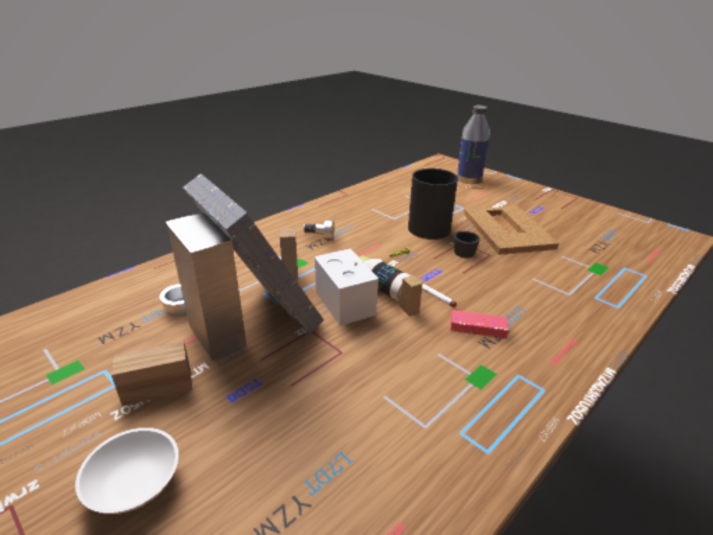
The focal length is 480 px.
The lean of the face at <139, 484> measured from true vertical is 90 deg.
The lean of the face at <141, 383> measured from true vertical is 0 deg.
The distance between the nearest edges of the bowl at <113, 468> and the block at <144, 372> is 0.065 m.
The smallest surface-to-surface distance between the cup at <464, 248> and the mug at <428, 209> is 0.041 m.
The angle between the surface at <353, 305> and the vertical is 0 deg.
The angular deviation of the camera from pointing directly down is 58 deg.
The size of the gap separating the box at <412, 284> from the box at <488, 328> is 0.048 m.
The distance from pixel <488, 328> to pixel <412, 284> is 0.124 m.
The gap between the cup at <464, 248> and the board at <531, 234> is 0.039 m.
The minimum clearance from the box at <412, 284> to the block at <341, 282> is 0.043 m.
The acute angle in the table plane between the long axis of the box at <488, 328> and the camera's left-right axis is 12 deg.
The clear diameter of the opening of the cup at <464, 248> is 0.040 m.
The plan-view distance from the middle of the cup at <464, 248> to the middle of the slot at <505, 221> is 0.150 m.
